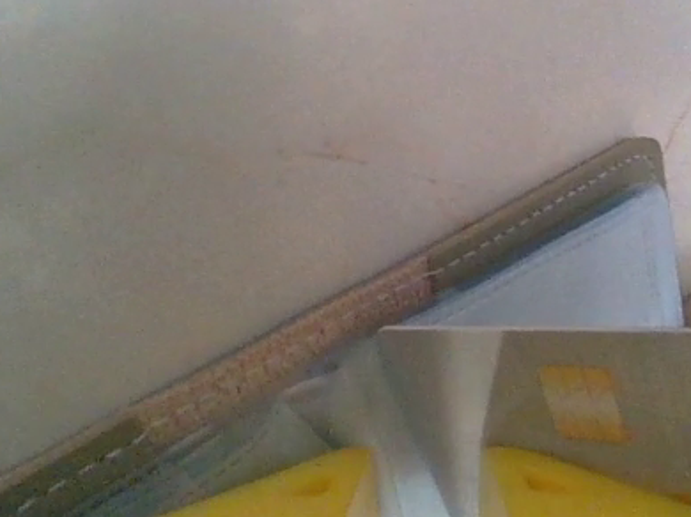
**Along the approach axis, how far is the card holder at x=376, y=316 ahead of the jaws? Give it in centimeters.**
about 1.0 cm

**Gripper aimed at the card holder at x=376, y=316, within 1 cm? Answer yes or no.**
no

